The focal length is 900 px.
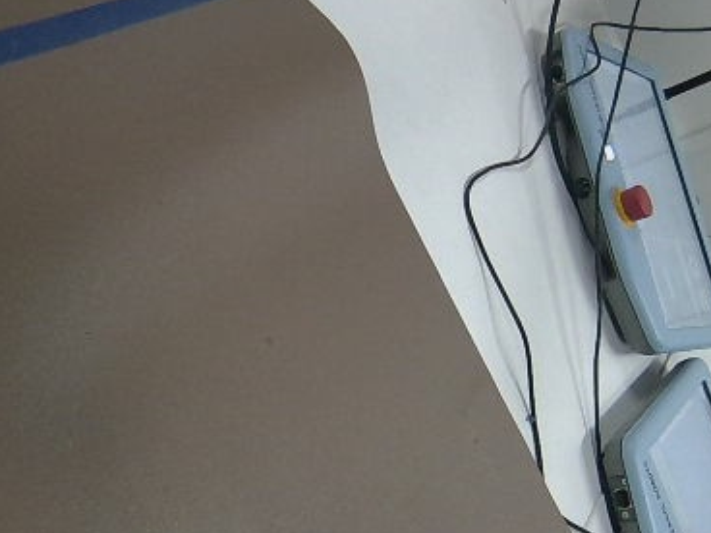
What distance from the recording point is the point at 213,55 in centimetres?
33.1

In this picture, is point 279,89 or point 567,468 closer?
point 279,89

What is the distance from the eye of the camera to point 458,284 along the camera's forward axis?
591mm

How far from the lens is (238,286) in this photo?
0.305 m

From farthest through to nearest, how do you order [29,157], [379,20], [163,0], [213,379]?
[379,20]
[163,0]
[213,379]
[29,157]

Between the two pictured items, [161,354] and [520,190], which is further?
[520,190]

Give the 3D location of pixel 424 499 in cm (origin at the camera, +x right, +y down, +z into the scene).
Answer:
(2.7, 9.0, 34.8)

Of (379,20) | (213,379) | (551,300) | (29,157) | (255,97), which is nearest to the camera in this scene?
(29,157)

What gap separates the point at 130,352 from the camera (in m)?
0.261

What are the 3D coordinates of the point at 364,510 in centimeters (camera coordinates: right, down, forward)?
(0.3, 8.8, 31.9)

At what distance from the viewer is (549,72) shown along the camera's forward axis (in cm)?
79.2

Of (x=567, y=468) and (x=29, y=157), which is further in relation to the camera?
(x=567, y=468)

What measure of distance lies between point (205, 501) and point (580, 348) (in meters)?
0.484

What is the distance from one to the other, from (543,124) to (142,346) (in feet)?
1.863

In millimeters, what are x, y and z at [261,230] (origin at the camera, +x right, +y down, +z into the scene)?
(-34, -13, 323)

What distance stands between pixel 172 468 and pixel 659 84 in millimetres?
798

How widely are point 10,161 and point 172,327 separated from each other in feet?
0.227

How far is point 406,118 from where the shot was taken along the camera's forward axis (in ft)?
1.975

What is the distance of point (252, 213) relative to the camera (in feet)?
1.055

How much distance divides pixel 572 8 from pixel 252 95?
636 mm

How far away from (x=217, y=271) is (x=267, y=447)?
0.200ft

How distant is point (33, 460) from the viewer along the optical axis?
22.6 centimetres

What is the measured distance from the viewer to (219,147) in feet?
1.044
